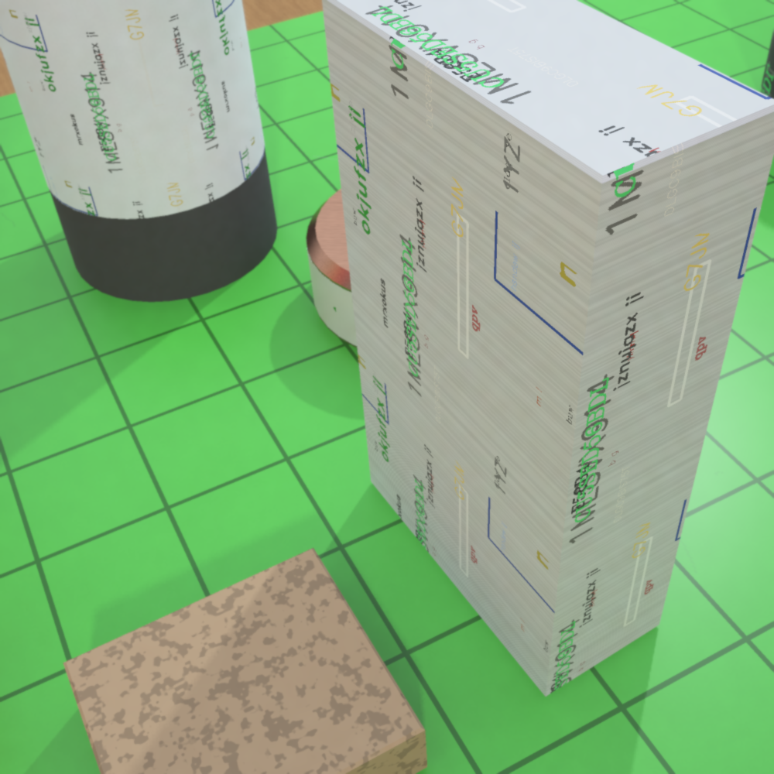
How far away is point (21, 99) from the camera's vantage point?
0.356 meters

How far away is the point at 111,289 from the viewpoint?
1.310 feet

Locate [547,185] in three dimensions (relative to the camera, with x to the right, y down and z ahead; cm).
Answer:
(2.7, -3.4, 16.7)

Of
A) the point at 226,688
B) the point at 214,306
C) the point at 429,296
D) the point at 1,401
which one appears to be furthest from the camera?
the point at 214,306

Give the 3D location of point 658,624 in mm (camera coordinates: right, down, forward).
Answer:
(76, 66, 278)

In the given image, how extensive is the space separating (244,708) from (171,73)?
0.211 m

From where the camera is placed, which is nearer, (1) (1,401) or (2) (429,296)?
(2) (429,296)

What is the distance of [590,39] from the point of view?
18.9 cm

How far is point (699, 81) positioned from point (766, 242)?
25.0cm

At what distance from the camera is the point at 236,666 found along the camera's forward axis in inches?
9.97

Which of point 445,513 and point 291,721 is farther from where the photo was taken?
point 445,513

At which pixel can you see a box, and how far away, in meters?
[249, 686], 0.249 meters

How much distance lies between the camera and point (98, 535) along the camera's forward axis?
31.3 cm

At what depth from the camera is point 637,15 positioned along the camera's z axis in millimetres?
563

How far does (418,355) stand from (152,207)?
6.49 inches

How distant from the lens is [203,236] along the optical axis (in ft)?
1.256

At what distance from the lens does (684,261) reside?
0.179 meters

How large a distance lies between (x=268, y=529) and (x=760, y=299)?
0.680 ft
